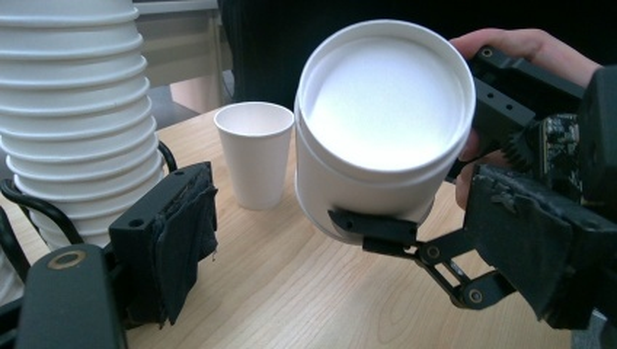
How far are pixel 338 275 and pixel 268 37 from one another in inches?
52.06

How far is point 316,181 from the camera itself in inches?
5.13

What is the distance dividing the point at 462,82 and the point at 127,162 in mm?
185

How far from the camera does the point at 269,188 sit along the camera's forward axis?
37.2cm

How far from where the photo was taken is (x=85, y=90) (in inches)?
6.40

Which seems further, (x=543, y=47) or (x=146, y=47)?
(x=146, y=47)

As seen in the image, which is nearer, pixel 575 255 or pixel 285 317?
pixel 575 255

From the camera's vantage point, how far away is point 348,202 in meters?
0.131

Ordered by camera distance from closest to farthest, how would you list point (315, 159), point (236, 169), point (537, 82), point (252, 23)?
point (315, 159) → point (537, 82) → point (236, 169) → point (252, 23)

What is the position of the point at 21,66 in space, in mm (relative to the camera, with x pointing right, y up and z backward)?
(-136, 52, -149)

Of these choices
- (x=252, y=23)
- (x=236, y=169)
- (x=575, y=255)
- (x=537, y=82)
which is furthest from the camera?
(x=252, y=23)

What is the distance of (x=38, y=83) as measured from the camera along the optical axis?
0.153 metres

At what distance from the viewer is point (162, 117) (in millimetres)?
2205

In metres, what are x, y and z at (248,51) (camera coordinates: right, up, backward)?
(-0.287, 0.589, -1.508)

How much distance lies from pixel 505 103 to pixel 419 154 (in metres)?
0.070

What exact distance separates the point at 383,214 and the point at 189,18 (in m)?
1.912

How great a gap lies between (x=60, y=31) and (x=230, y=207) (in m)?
0.267

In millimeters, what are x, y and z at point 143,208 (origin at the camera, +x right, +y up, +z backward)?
(-38, -8, -73)

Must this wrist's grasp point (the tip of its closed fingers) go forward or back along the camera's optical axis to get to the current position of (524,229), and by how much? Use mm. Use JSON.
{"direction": "back", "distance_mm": 36}

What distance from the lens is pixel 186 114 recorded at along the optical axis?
7.341 ft

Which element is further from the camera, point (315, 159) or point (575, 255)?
point (315, 159)

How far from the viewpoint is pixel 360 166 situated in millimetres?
107

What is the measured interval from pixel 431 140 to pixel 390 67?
0.102 feet

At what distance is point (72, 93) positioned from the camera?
161mm

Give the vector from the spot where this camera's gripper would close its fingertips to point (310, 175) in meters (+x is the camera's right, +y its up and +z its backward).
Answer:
(-0.009, 0.002, -0.020)

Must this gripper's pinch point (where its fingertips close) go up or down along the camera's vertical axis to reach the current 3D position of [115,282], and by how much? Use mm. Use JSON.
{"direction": "down", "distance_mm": 20}

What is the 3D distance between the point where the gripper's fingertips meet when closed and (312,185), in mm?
27
